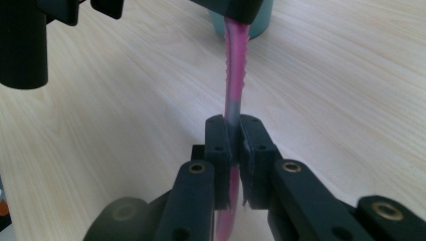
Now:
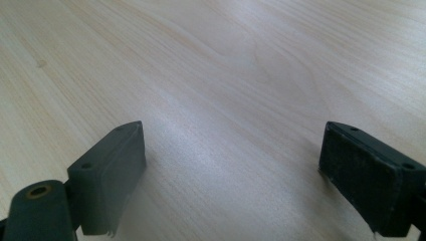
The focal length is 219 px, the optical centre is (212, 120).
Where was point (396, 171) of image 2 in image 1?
on the gripper
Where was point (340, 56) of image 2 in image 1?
out of view
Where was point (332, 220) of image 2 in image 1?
out of view
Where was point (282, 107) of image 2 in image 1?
out of view
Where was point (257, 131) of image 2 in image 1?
out of view
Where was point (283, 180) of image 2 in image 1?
out of view
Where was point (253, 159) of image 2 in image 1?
out of view
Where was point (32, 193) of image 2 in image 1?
on the gripper
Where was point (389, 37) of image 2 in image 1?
out of view
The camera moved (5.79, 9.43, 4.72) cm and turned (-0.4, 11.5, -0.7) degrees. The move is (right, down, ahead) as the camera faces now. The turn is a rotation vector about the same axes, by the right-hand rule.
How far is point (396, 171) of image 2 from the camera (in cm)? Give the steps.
In image 1: it moves with the camera, so can't triangulate
Depth ≈ 5.6 cm
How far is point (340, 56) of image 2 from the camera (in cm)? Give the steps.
In image 1: out of view, so can't triangulate
Depth ≈ 13.4 cm
